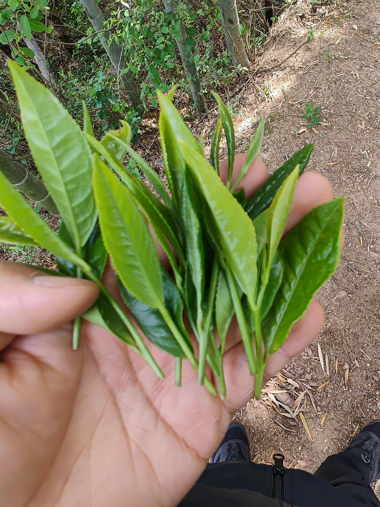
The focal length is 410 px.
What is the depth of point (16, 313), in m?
0.509
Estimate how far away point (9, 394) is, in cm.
51.3
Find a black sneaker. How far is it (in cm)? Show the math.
Location: (233, 445)
Edges: (221, 462), (243, 427)
Size in pixels = sqrt((243 - 221)^2 + (462 - 427)^2) = 41 px
True size ≈ 10.0 cm
Depth = focal length * true size / size in pixels = 410 * 10.0 / 41 = 100.0 cm
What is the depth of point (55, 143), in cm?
51.6
